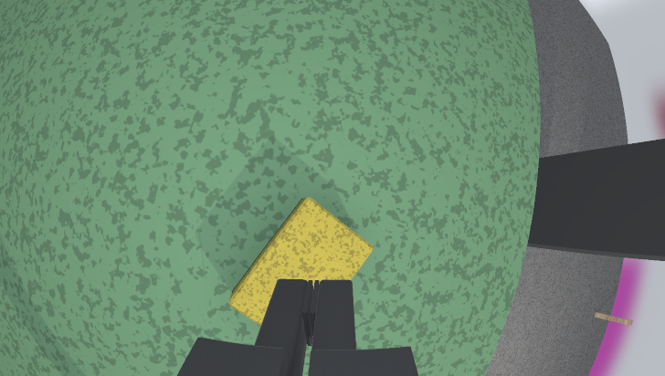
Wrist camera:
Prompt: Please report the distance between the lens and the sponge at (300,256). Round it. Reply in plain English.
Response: Approximately 19 cm.

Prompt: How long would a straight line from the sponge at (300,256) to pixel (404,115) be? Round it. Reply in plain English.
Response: They're about 16 cm apart.

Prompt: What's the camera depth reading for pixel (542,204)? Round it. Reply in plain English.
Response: 106 cm, roughly.

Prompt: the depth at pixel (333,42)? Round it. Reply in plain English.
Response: About 23 cm from the camera.

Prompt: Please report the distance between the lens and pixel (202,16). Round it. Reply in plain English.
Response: It's roughly 20 cm from the lens.

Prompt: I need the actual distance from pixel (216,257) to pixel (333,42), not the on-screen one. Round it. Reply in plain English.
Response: I get 22 cm.

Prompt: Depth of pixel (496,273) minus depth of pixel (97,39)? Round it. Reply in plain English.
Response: The gap is 10 cm.

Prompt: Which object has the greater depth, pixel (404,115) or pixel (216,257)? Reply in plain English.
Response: That would be pixel (404,115).

